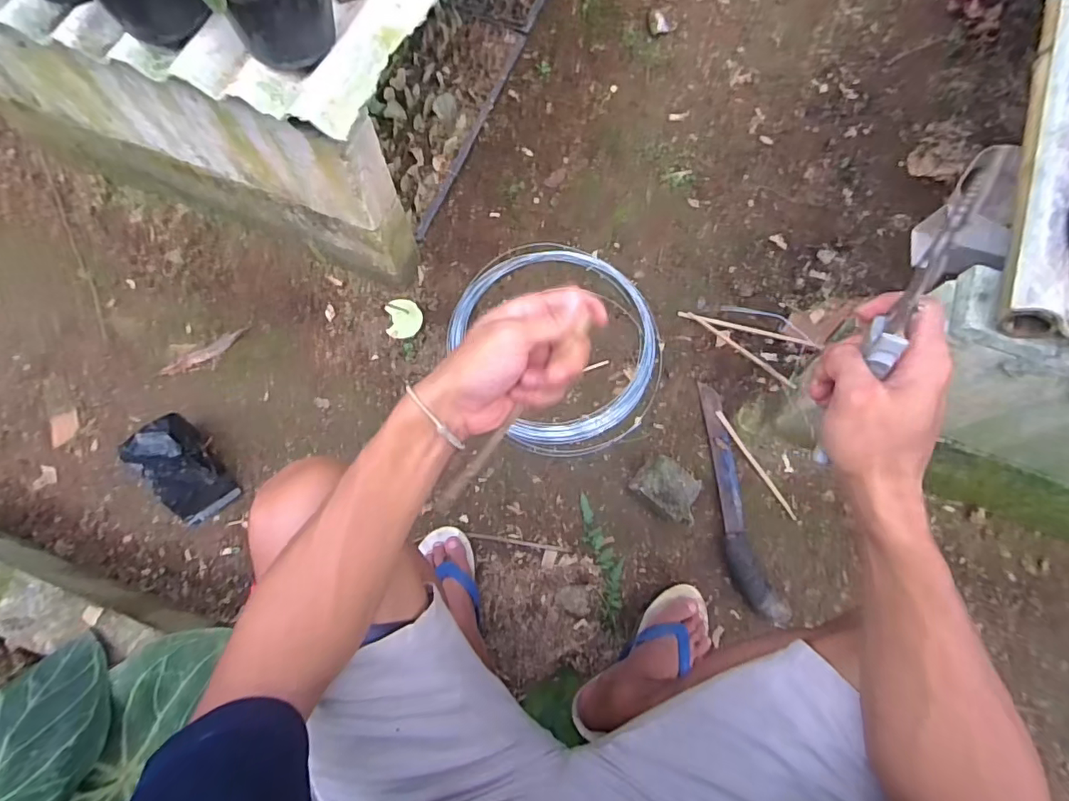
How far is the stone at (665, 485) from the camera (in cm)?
83.9
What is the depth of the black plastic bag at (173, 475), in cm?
80.5
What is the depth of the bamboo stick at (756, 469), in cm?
87.6
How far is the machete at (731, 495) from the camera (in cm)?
84.8
